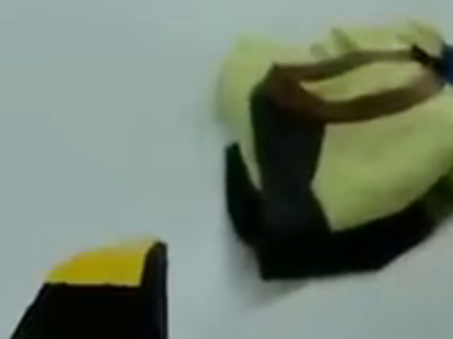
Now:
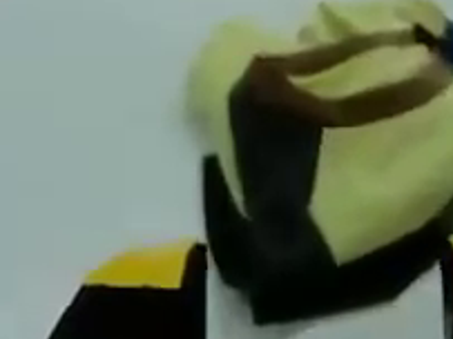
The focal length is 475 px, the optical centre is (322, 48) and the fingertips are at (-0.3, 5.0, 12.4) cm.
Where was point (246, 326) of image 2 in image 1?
[254, 279]
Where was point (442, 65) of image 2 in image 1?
[433, 79]
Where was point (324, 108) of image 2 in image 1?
[328, 108]
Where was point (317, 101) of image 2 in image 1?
[323, 103]
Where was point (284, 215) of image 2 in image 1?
[291, 190]
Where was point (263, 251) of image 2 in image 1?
[271, 220]
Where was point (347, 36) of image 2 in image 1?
[350, 52]
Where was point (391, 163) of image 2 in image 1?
[380, 155]
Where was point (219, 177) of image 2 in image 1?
[240, 161]
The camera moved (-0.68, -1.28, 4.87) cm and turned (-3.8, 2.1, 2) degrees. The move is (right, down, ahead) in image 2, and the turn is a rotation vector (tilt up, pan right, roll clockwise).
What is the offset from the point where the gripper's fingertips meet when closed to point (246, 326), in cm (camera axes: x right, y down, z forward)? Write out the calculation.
Same point in image 1: (254, 279)
Lens distortion: too large to triangulate
Estimated depth ~ 16.9 cm
Right of the camera ~ -3.1 cm
Down from the camera ~ 11.4 cm
Offset = (right, down, depth) - fingertips = (-3.1, 11.4, 16.9) - (-0.3, 5.0, 12.4) = (-2.8, 6.4, 4.5) cm
Would closing now pinch that exact spot? no
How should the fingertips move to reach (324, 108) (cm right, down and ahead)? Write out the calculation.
Same point in image 1: (328, 108)
Lens distortion: small
Without the rotation = (328, 108) rotated by (3.8, -2.1, -2) degrees = (312, 76)
Shift in y = 76 - 108 = -32 px
Pixels from centre = 76 - 48 = 28 px
Depth = (focal length * move down - pixels from centre * move ahead) / shift = (475 * (-1.28) - 28 * 4.87) / (-32) = (-608 - 136.36) / (-32) = -744.36 / (-32) = 23.3 cm
Right of the camera = (x - centre x) * depth / focal length = (324 - 322) * 23.3 / 475 = 0.1 cm
Down from the camera = (y - centre y) * depth / focal length = (108 - 48) * 23.3 / 475 = 2.9 cm
Offset = (right, down, depth) - fingertips = (0.1, 2.9, 23.3) - (-0.3, 5.0, 12.4) = (0.4, -2.1, 10.9) cm
Would closing now pinch that exact spot? no
